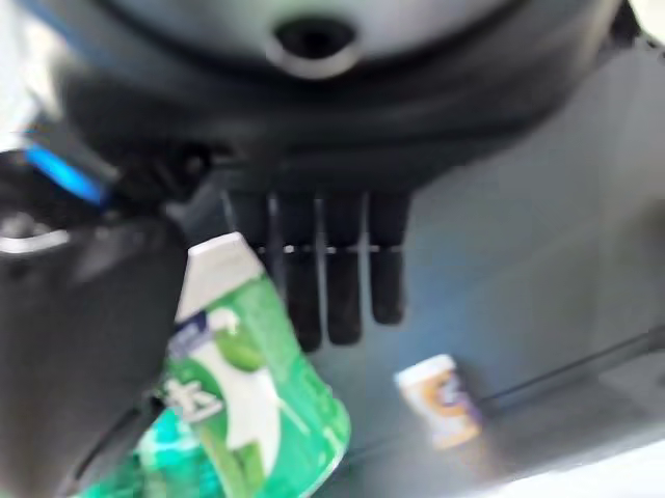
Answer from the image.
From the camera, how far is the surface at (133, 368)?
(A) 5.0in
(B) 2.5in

B

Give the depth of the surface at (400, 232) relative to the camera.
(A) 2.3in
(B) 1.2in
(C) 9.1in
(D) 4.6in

D

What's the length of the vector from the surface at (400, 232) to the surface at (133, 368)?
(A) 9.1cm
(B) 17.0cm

A

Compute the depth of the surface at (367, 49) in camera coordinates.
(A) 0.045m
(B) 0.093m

A

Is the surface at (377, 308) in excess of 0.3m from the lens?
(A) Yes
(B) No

B

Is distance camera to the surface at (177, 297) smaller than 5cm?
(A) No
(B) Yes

A

